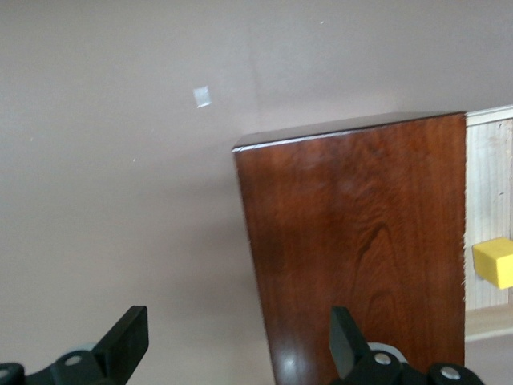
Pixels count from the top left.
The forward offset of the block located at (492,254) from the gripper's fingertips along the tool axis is 0.268 m.
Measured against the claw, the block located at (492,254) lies right.
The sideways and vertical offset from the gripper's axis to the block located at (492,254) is 0.340 m right and 0.044 m down.
